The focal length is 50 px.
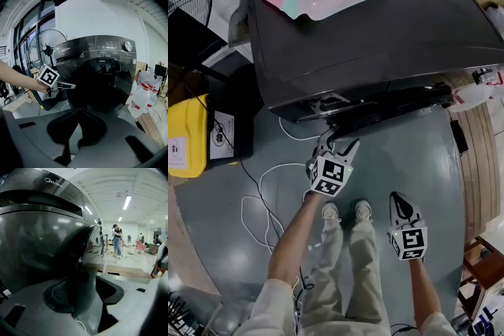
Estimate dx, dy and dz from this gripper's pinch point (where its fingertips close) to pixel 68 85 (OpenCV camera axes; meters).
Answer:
(-0.064, -0.045, 0.148)

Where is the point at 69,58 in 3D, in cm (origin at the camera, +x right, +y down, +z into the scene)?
(-9.0, -16.5, 28.6)

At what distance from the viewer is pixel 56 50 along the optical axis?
0.891 feet

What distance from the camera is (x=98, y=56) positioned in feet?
0.868

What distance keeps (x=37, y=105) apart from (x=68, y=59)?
1295 millimetres

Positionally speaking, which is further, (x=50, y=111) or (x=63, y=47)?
(x=50, y=111)

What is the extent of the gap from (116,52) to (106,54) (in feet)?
0.221

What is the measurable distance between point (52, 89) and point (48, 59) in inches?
66.41

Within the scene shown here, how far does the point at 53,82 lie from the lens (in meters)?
0.185

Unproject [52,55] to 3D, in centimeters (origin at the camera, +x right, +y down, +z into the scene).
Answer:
(-62.0, -57.4, 78.1)

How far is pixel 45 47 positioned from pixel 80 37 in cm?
85.2

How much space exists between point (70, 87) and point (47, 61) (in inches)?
67.89

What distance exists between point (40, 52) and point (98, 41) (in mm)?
1998

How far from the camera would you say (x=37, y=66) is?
901mm

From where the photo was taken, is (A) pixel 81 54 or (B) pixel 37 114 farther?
(B) pixel 37 114

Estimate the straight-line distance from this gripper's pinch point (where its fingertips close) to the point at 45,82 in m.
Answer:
0.161

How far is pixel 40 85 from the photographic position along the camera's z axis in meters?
0.181

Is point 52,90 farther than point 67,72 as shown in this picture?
No

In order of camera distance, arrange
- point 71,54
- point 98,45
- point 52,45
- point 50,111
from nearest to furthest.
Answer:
point 98,45, point 71,54, point 50,111, point 52,45

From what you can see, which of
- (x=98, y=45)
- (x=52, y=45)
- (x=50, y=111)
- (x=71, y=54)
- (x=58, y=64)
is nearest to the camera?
(x=98, y=45)

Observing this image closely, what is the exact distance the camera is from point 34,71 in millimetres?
941

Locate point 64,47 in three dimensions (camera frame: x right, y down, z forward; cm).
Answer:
(-11.9, -23.0, 26.0)

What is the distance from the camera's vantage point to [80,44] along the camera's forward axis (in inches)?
9.63

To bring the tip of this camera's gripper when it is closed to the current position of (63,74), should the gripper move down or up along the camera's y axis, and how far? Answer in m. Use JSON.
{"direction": "up", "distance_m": 0.125}

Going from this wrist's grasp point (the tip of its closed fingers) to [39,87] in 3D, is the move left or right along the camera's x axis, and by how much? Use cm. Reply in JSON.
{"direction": "left", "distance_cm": 19.0}

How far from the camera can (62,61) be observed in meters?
0.300

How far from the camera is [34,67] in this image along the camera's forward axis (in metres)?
1.418
